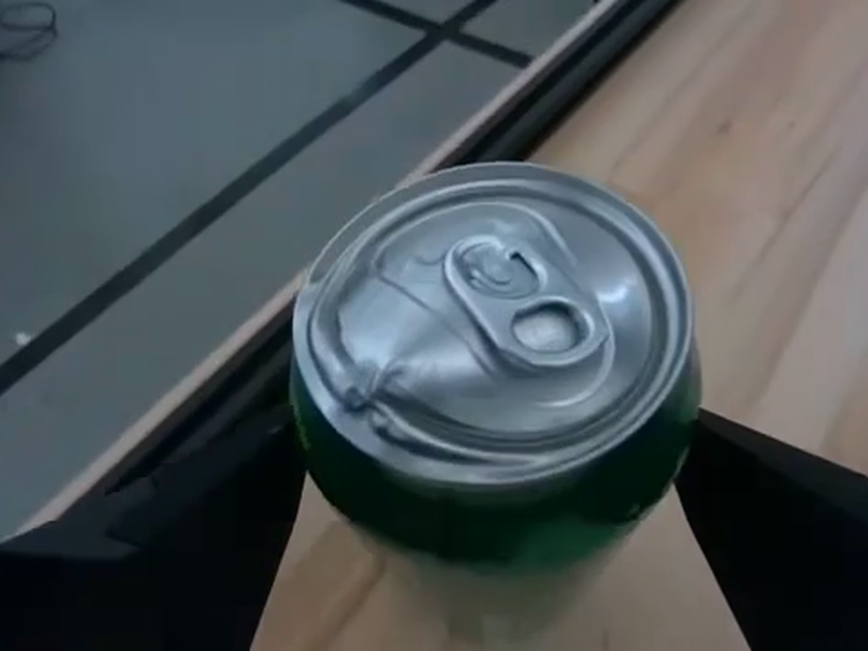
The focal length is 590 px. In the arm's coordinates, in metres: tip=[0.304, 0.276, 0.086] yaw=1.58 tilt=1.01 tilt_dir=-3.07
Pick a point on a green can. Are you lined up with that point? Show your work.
Green can: pixel (490, 353)
Going straight down, the gripper lands at: (495, 433)
Offset right in the picture: about 0.000 m
Offset up in the picture: about -0.009 m, ignoring height (the point only appears above the landing spot because of the viewpoint)
Picture right, in the arm's axes = (cos(yaw), sin(yaw)) = (cos(1.58), sin(1.58)) = (-0.009, 1.000)
Picture up, in the arm's axes = (-sin(yaw), cos(yaw)) = (-1.000, -0.009)
Move = offset right * picture right + offset up * picture up = 0.000 * (-0.009, 1.000) + (-0.009) * (-1.000, -0.009) = (0.009, 0.000) m
Target = tip + move = (0.304, 0.276) + (0.009, 0.000) = (0.313, 0.276) m
Distance to move = sqrt(0.009^2 + 0.000^2) = 0.009 m
Lined up (within 0.02 m)? 0.009 < 0.02, so yes
